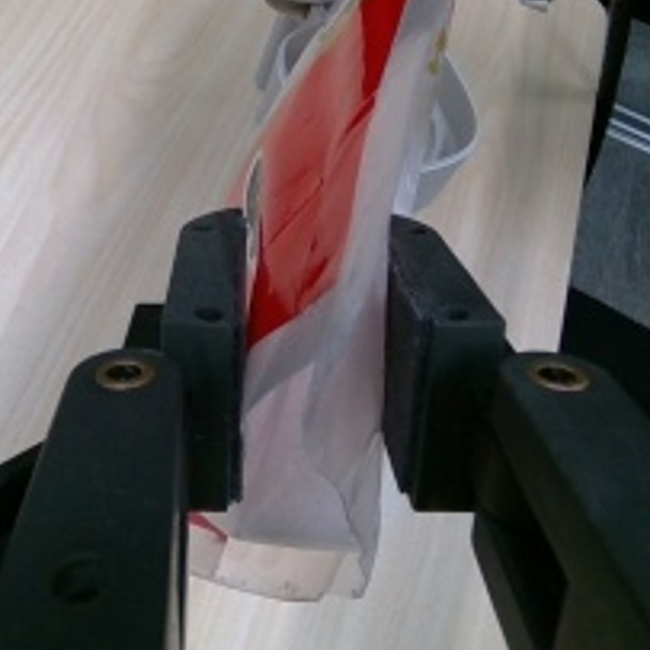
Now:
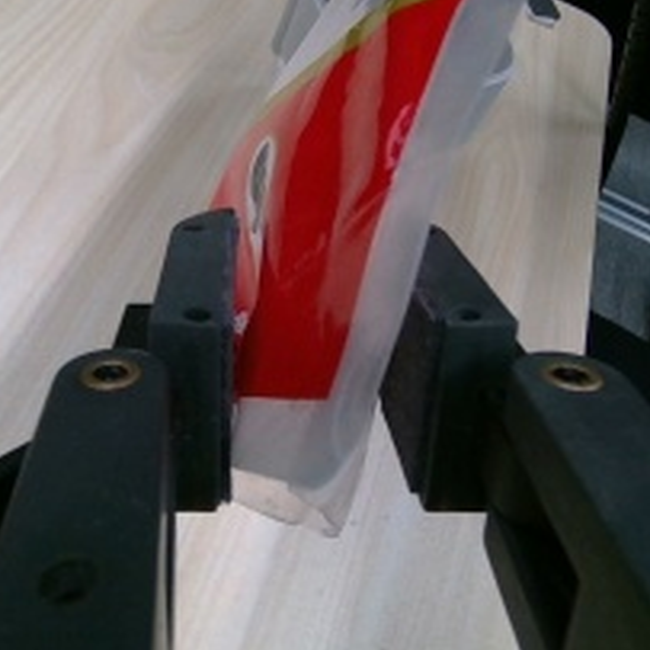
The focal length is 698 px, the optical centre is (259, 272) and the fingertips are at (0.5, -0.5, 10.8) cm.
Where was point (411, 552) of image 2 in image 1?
[398, 550]
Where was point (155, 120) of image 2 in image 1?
[147, 162]
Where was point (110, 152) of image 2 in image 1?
[105, 202]
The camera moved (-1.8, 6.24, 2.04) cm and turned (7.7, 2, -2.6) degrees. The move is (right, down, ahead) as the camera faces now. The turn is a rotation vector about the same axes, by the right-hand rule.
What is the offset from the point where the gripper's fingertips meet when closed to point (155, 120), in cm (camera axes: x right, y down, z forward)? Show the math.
Match in image 1: (147, 162)
Lens distortion: small
Without the rotation = (147, 162) rotated by (-7.7, -2, 2.6) degrees = (126, 251)
Parallax in y = 251 − 120 = 131 px
Pixels from centre = 251 − 272 = -21 px
Depth = (focal length × move down − pixels from centre × move ahead) / parallax = (698 × 6.24 − (-21) × 2.04) / 131 = (4355.52 − (-42.84)) / 131 = 4398.36 / 131 = 33.6 cm
Right of the camera = (x − centre x) × depth / focal length = (155 − 259) × 33.6 / 698 = -5.0 cm
Down from the camera = (y − centre y) × depth / focal length = (120 − 272) × 33.6 / 698 = -7.3 cm
Offset = (right, down, depth) − fingertips = (-5.0, -7.3, 33.6) − (0.5, -0.5, 10.8) = (-5.5, -6.8, 22.8) cm
Between the fingers? no
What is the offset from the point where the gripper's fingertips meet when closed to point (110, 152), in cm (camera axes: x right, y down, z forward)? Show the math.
Match in image 1: (105, 202)
Lens distortion: small
Without the rotation = (105, 202) rotated by (-7.7, -2, 2.6) degrees = (81, 288)
Parallax in y = 288 − 152 = 136 px
Pixels from centre = 288 − 272 = 16 px
Depth = (focal length × move down − pixels from centre × move ahead) / parallax = (698 × 6.24 − 16 × 2.04) / 136 = (4355.52 − 32.64) / 136 = 4322.88 / 136 = 31.8 cm
Right of the camera = (x − centre x) × depth / focal length = (110 − 259) × 31.8 / 698 = -6.8 cm
Down from the camera = (y − centre y) × depth / focal length = (152 − 272) × 31.8 / 698 = -5.5 cm
Offset = (right, down, depth) − fingertips = (-6.8, -5.5, 31.8) − (0.5, -0.5, 10.8) = (-7.3, -5.0, 21.0) cm
Between the fingers? no
